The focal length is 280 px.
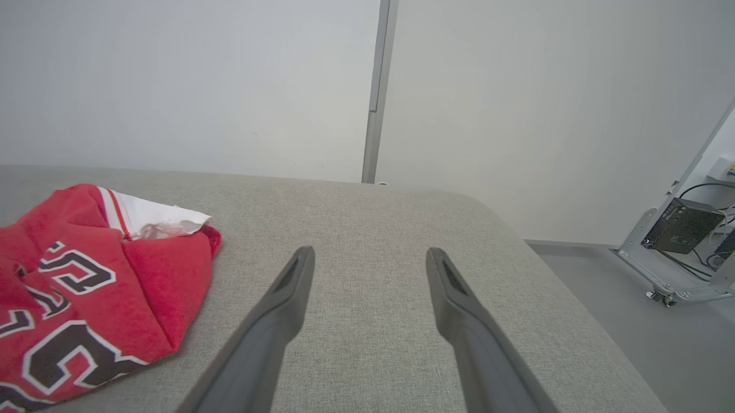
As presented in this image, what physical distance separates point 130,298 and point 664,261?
63.14 inches

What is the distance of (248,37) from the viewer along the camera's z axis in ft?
1.811

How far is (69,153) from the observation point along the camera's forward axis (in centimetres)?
62.6

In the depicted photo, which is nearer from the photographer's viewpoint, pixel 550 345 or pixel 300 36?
pixel 550 345

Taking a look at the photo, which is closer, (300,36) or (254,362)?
(254,362)

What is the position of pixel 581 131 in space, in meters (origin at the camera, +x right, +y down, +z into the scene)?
(0.599, -0.264, 0.766)

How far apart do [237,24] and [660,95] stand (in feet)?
3.498

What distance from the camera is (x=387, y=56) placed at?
63.2 centimetres

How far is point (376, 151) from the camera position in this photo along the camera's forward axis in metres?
0.754

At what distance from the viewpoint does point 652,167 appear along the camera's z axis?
0.832 metres

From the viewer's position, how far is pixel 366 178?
0.754 metres

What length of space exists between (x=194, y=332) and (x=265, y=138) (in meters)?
0.543

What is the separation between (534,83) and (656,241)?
0.993m

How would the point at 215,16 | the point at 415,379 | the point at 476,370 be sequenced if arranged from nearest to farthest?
the point at 476,370
the point at 415,379
the point at 215,16

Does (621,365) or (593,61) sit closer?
(621,365)

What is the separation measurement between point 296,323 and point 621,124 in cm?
104.6

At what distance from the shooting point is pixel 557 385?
222mm

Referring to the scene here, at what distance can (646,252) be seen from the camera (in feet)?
3.649

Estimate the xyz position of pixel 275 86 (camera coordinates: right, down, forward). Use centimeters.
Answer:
(-19.4, -30.0, 60.3)

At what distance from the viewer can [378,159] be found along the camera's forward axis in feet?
2.547

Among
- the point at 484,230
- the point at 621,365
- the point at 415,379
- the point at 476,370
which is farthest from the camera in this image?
the point at 484,230

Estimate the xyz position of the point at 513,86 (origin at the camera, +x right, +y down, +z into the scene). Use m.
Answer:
(0.367, -0.351, 0.695)

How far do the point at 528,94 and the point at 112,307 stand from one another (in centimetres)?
87.4
